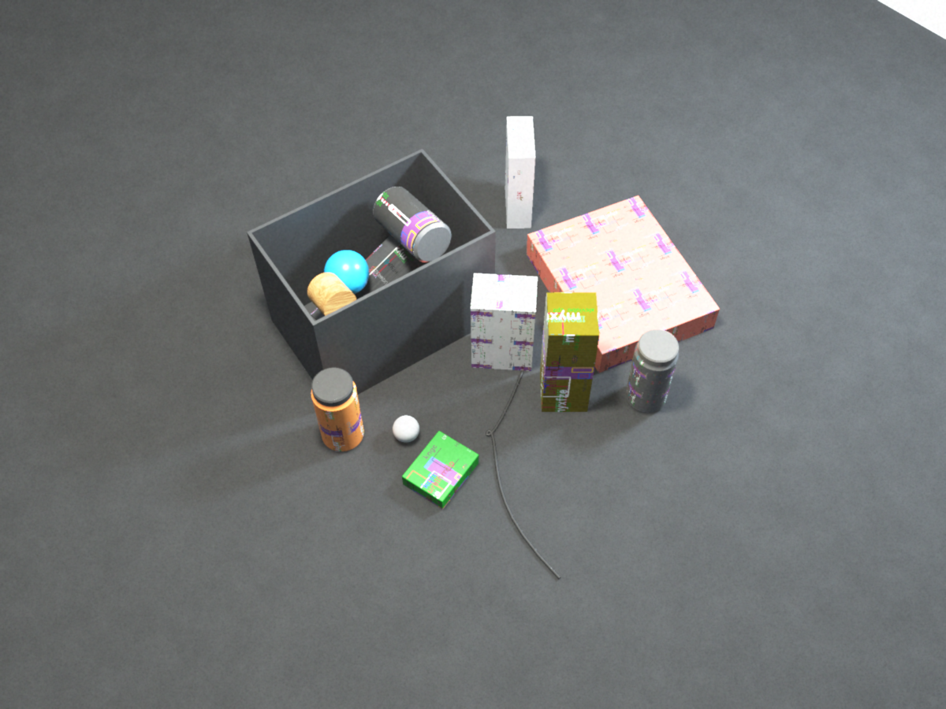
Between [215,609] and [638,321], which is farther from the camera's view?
[638,321]

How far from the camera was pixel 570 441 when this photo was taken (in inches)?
62.73

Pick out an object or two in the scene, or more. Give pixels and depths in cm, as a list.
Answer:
- cylinder [329, 293]: 150.0 cm

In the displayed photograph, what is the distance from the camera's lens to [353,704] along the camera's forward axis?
1.378 meters

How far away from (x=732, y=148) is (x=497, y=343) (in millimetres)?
649

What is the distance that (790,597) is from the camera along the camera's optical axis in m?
1.455

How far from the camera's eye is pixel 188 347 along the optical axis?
1693 millimetres

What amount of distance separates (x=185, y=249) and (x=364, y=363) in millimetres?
437

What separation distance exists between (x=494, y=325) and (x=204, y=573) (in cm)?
54.2

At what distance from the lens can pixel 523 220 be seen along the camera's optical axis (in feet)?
5.939

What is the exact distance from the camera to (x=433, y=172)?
5.331ft

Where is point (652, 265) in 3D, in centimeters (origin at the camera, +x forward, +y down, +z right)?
(171.1, -14.4, 28.9)

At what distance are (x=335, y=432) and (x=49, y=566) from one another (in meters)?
0.438

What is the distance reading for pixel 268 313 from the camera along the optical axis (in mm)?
1730

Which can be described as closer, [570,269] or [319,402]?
[319,402]

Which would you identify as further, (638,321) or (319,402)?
(638,321)

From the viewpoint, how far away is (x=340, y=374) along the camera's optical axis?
149.2 centimetres

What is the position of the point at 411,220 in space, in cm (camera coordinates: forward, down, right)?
(154.7, -19.5, -8.9)
